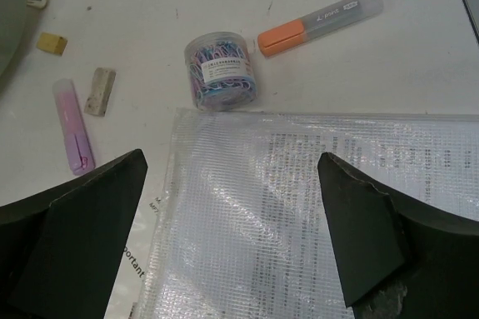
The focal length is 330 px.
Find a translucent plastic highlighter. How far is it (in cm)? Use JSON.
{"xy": [366, 4], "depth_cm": 29.6}
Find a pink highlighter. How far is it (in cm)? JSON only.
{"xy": [75, 136], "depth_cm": 35.3}
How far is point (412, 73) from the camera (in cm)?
27.8
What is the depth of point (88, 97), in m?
0.375
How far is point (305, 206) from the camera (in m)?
0.270
